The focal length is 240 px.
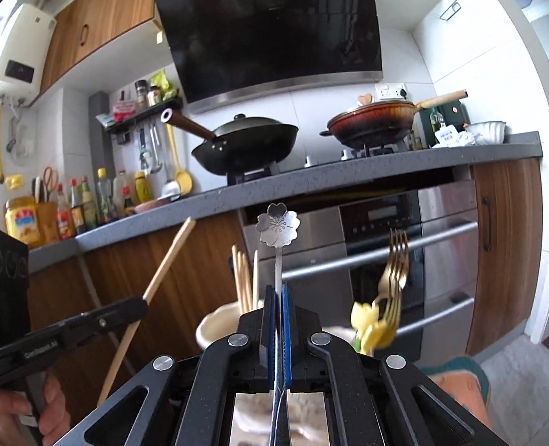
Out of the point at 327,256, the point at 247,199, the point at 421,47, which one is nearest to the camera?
the point at 247,199

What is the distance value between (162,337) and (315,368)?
24.06 inches

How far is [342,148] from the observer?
1.004 meters

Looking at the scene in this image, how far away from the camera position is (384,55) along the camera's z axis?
3.046 feet

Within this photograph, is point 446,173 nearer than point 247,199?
No

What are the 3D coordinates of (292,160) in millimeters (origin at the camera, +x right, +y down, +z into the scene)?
(75, -268, 1022)

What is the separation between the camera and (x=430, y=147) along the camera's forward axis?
0.874 m

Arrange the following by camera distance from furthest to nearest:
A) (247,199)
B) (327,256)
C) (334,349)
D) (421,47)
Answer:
(421,47), (327,256), (247,199), (334,349)

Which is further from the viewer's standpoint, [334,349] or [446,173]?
[446,173]

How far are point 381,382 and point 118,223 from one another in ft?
1.825

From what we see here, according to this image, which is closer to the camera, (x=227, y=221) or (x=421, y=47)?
(x=227, y=221)

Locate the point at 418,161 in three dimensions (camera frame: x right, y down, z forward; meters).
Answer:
(0.301, -0.133, 0.433)

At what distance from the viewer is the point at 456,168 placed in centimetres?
52.4

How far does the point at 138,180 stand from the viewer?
96.7 cm

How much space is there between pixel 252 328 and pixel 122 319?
0.116 metres

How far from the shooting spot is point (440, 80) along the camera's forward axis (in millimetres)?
861

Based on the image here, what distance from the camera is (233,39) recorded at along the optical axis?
75.7 cm

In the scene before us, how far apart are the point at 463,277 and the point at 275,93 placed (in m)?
1.004

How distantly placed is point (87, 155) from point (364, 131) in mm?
1228

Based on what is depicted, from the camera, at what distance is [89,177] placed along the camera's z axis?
36.18 inches

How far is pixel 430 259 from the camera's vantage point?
1.607 ft

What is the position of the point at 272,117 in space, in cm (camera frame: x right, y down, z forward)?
(-0.9, -46.4, 99.7)

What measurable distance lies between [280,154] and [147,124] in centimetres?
68.7
